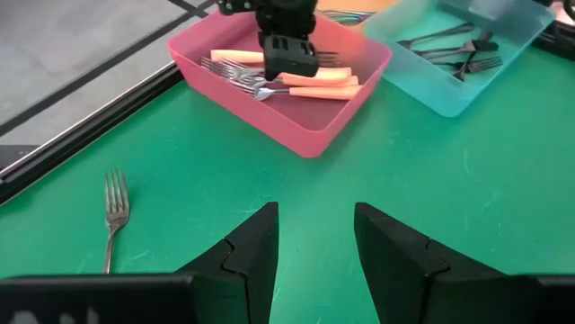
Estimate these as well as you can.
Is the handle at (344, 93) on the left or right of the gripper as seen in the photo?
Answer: right
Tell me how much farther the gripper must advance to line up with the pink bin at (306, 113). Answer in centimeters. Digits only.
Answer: 31.5
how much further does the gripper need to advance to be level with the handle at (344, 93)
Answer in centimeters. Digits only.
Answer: 33.1
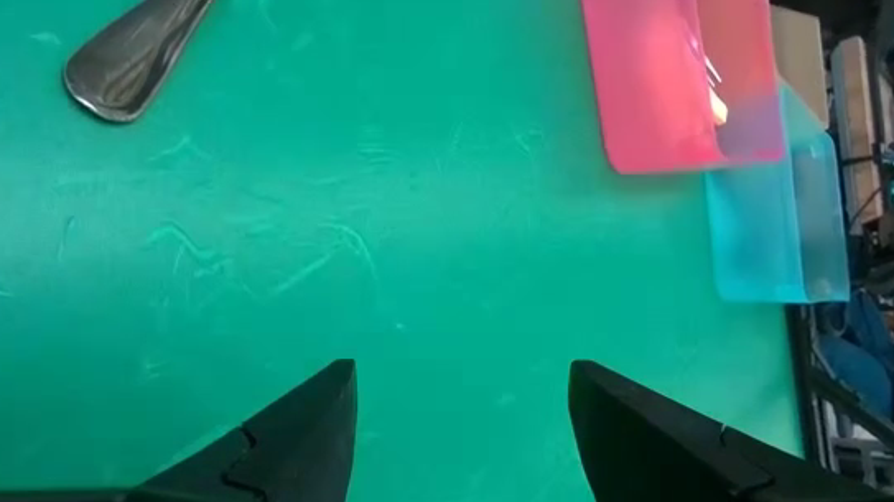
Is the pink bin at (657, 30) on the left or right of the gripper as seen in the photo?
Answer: right
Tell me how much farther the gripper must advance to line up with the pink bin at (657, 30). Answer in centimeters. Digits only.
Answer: 24.5
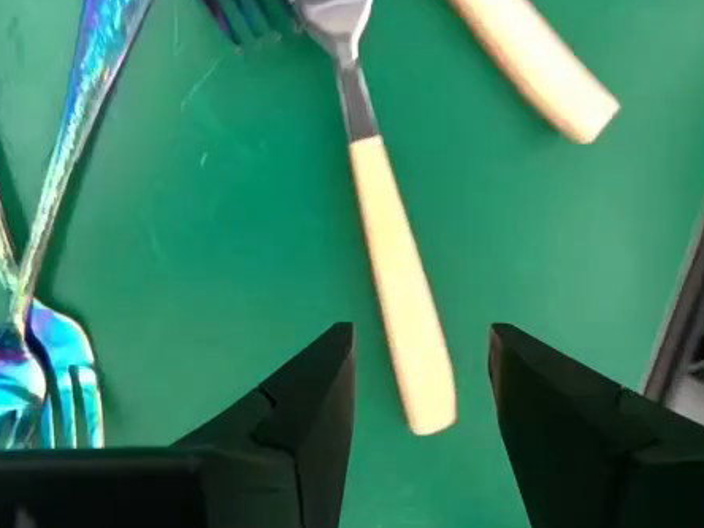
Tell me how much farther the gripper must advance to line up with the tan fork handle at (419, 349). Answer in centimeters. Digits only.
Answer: 5.6
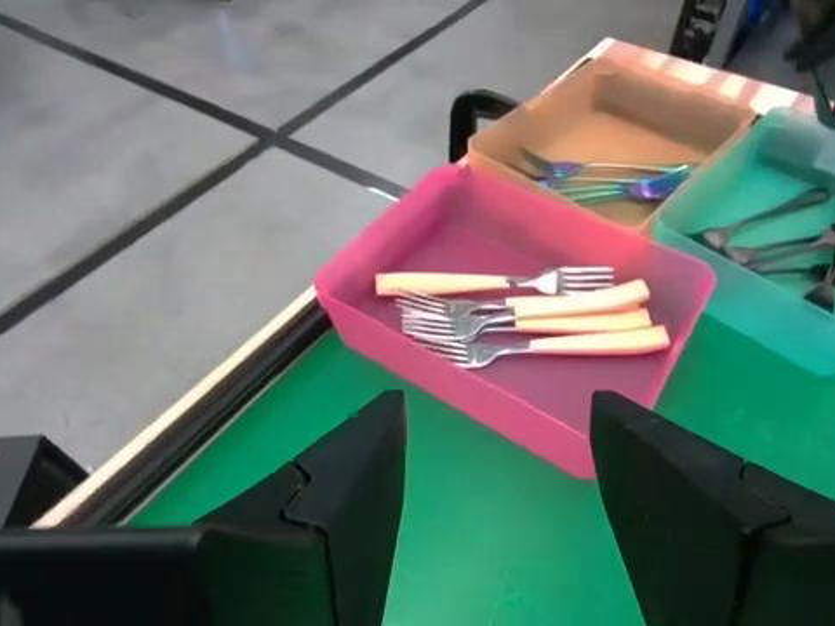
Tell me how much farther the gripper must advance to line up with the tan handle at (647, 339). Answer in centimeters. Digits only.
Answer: 31.6
